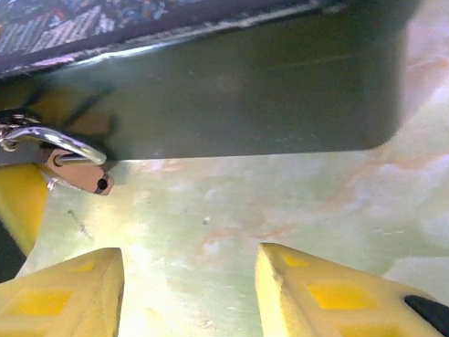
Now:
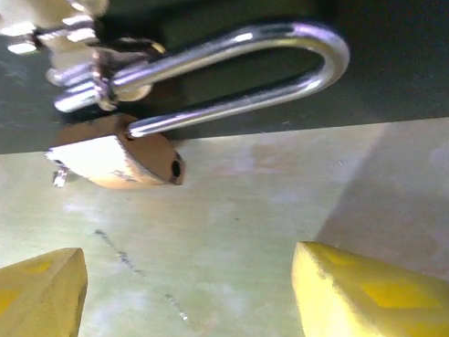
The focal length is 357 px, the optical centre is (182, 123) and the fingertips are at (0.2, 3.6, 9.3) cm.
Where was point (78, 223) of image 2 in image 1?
[59, 205]
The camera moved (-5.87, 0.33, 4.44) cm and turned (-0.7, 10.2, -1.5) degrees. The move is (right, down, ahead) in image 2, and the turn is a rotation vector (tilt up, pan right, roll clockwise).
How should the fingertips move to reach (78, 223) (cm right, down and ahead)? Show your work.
Same point in image 1: (59, 205)
Lens distortion: small
Without the rotation = (59, 205) rotated by (0.7, -10.2, 1.5) degrees = (-19, 203)
Disparity in x = -19 − 78 = -97 px
Pixels from centre = -19 − 182 = -201 px
Depth = (focal length × move right − pixels from centre × move ahead) / disparity = (357 × (-5.87) − (-201) × 4.44) / (-97) = (-2095.59 − (-892.44)) / (-97) = -1203.15 / (-97) = 12.4 cm
Right of the camera = (x − centre x) × depth / focal length = (78 − 182) × 12.4 / 357 = -3.6 cm
Down from the camera = (y − centre y) × depth / focal length = (223 − 123) × 12.4 / 357 = 3.5 cm
Offset = (right, down, depth) − fingertips = (-3.6, 3.5, 12.4) − (0.2, 3.6, 9.3) = (-3.8, -0.1, 3.1) cm
Between the fingers? no
